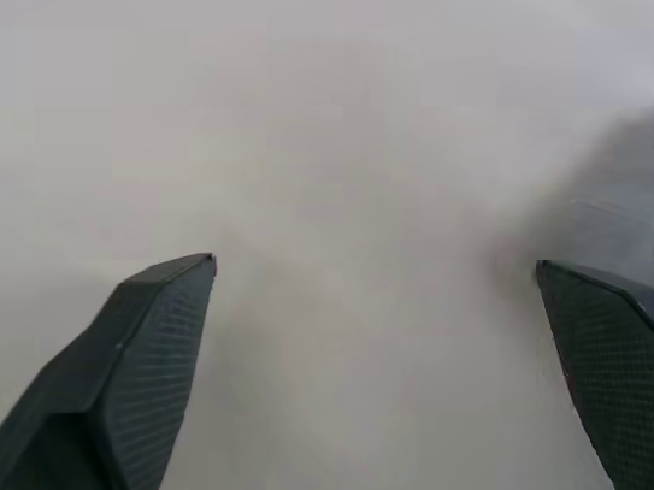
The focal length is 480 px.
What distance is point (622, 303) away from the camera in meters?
0.070

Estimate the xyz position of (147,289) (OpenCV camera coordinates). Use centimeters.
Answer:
(-2.7, 0.7, 7.3)

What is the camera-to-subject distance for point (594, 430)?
77mm

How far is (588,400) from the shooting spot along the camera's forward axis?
0.079m

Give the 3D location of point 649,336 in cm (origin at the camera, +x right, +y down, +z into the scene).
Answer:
(4.5, 1.3, 6.4)

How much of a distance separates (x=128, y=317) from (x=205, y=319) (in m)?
0.031

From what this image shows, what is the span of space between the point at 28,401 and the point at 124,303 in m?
0.017

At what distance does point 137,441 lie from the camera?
2.56 inches

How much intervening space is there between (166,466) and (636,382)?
7.1cm

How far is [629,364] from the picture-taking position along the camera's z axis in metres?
0.068

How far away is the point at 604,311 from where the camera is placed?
7.4cm

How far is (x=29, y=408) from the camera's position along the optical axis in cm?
5.7

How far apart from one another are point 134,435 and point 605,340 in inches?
2.82

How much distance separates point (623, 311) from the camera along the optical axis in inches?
2.74

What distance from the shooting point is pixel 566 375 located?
0.292 feet

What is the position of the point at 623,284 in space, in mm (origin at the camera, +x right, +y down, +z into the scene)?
(48, 6, 75)
